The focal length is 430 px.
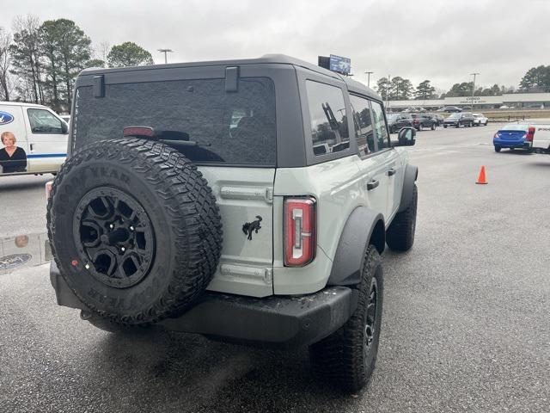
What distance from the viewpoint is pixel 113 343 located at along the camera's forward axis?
322 centimetres

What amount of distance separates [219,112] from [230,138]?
166mm

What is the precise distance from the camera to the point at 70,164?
2.17 m

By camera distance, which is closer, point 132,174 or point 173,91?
point 132,174

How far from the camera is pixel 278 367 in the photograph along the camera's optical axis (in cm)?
290

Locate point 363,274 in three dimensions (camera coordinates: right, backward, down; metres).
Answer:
(0.53, -2.55, 0.40)

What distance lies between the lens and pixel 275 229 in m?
2.15

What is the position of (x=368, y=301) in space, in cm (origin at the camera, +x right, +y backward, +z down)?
(56, -257, 57)

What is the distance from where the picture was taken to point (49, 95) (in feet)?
159

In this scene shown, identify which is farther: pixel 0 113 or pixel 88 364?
pixel 0 113

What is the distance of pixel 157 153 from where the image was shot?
2066 mm

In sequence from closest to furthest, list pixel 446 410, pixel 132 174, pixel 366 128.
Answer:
pixel 132 174 → pixel 446 410 → pixel 366 128

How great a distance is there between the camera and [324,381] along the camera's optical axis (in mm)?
2695

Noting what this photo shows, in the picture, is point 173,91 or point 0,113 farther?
point 0,113

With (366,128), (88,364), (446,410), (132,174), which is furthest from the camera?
(366,128)

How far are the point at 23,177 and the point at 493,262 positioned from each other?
12.5 metres

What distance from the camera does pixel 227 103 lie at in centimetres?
235

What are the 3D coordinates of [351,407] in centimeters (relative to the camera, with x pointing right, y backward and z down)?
(45, -250, 118)

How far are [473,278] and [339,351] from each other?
9.08 feet

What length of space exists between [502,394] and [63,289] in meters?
2.76

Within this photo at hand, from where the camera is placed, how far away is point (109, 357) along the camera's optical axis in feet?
9.93

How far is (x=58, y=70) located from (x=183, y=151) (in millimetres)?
53503

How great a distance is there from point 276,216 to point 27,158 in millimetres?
9725
